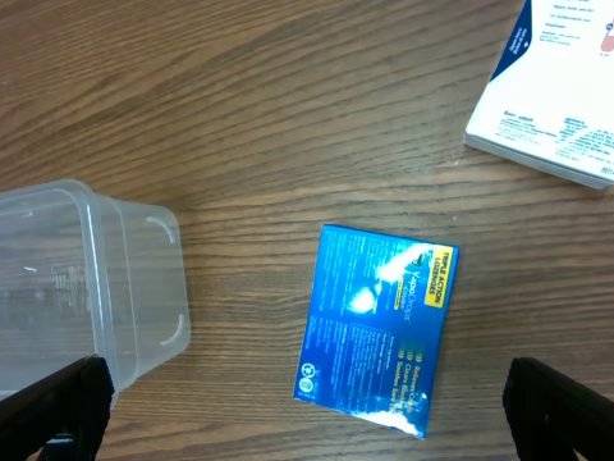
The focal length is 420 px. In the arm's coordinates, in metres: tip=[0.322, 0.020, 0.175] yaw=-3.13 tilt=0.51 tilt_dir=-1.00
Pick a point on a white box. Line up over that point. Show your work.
White box: pixel (568, 108)
Where the gripper would land: (378, 289)
Gap right in the image ~ 0.095 m
Gap up in the image ~ 0.097 m
Image right, in the arm's axes = (cos(yaw), sin(yaw)) = (cos(-3.13), sin(-3.13)) = (-1.000, -0.012)
Image up, in the arm's axes = (-sin(yaw), cos(yaw)) = (0.012, -1.000)
Move = gap right * image right + gap up * image up = 0.095 * (-1.000, -0.012) + 0.097 * (0.012, -1.000) = (-0.094, -0.098) m
Goal = tip + move = (0.322, 0.020) + (-0.094, -0.098) = (0.228, -0.078) m
Length of the move = sqrt((-0.094)**2 + (-0.098)**2) = 0.136 m
Lined up to begin with (within 0.02 m)? 0.136 >= 0.02, so no
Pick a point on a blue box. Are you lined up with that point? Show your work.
Blue box: pixel (384, 274)
Where the gripper would land: (378, 289)
Gap right in the image ~ 0.003 m
Gap up in the image ~ 0.009 m
Image right, in the arm's axes = (cos(yaw), sin(yaw)) = (cos(-3.13), sin(-3.13)) = (-1.000, -0.012)
Image up, in the arm's axes = (-sin(yaw), cos(yaw)) = (0.012, -1.000)
Move = gap right * image right + gap up * image up = 0.003 * (-1.000, -0.012) + 0.009 * (0.012, -1.000) = (-0.003, -0.009) m
Goal = tip + move = (0.322, 0.020) + (-0.003, -0.009) = (0.319, 0.011) m
Length of the move = sqrt((-0.003)**2 + (-0.009)**2) = 0.009 m
Lined up (within 0.02 m)? 0.009 < 0.02, so yes
